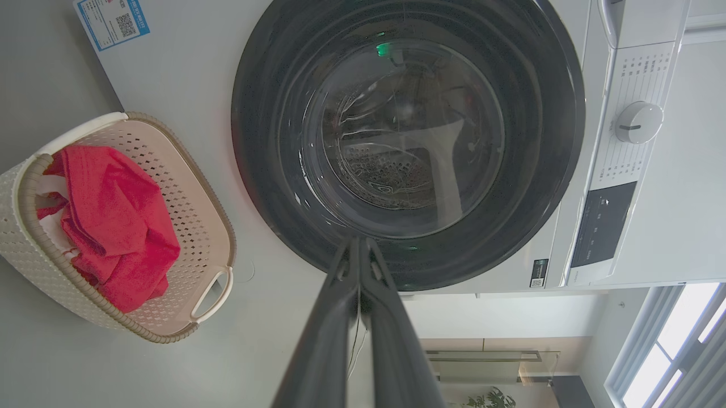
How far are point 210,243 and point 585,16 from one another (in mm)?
524

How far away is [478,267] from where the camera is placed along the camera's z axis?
0.370m

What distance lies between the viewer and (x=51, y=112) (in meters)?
0.312

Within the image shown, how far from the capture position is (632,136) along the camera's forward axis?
29.2 cm

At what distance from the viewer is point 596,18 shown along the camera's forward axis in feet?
0.828

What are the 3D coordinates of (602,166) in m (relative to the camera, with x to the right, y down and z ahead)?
(0.283, -0.038, 0.322)

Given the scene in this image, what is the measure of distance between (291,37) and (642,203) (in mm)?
468

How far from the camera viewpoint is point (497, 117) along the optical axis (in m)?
0.328

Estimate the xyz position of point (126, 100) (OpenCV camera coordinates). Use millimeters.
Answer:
(-285, -119, 325)

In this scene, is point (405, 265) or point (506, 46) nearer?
point (506, 46)

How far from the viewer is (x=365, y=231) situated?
40.7 cm

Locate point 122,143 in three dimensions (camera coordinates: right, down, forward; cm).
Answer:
(-26.5, -6.1, 29.8)

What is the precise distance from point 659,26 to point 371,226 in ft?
1.232

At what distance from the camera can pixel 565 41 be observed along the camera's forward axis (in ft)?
0.840

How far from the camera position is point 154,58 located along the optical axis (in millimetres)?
302

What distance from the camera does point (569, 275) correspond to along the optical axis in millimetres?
408

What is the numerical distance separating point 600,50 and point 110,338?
0.756 m

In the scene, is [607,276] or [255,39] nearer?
[255,39]

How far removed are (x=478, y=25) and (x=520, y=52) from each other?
0.051 m

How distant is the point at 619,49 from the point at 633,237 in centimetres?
25.9

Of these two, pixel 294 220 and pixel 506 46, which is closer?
pixel 506 46
